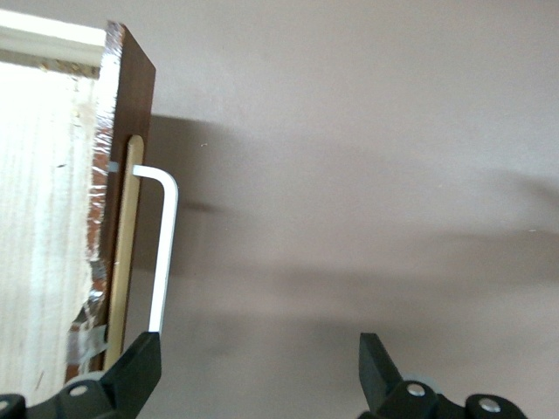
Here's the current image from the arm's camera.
Q: distance between pixel (481, 345) and pixel (107, 334) (millimeters)? No need to be exact. -> Approximately 422 mm
Q: distance between pixel (141, 33) and pixel (408, 98) (millimeters)? No need to be exact. -> Approximately 306 mm
Q: distance between pixel (274, 300) and pixel (197, 75) (millimeters)? No need to be exact. -> Approximately 271 mm
Compute the depth of pixel (141, 33) in camera coordinates. Use millimeters. No need to be exact. -> Approximately 367 mm
What's the camera depth reading for pixel (481, 345) (millimeters)? No need to be exact. -> Approximately 417 mm
whats closer to the camera pixel (408, 98) or pixel (107, 334) -> Pixel (107, 334)
